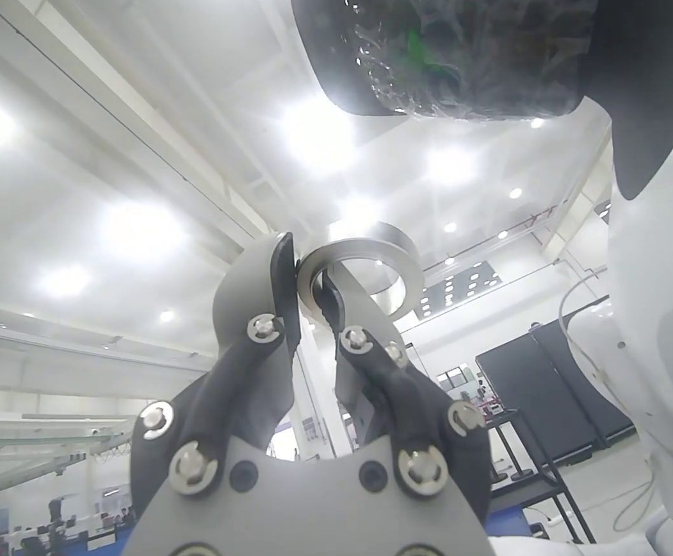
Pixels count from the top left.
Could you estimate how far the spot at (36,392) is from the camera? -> About 402 centimetres.
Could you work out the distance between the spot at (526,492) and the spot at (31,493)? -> About 580 centimetres.
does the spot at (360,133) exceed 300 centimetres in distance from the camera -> Yes.
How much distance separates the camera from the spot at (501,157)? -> About 577 centimetres.
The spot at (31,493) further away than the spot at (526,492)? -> Yes.
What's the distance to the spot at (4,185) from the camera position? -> About 306 centimetres.
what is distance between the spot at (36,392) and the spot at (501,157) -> About 861 centimetres.
